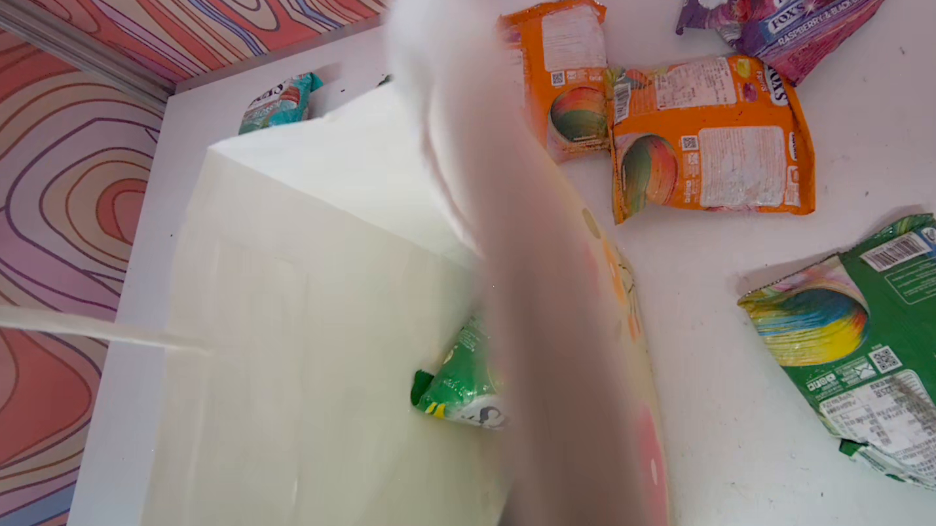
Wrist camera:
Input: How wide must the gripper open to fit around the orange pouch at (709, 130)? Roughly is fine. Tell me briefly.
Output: Roughly 15 centimetres.
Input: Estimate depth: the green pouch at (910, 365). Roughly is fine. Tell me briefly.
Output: Estimated at 26 centimetres.
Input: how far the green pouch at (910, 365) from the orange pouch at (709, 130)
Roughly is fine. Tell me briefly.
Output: It's about 19 centimetres.
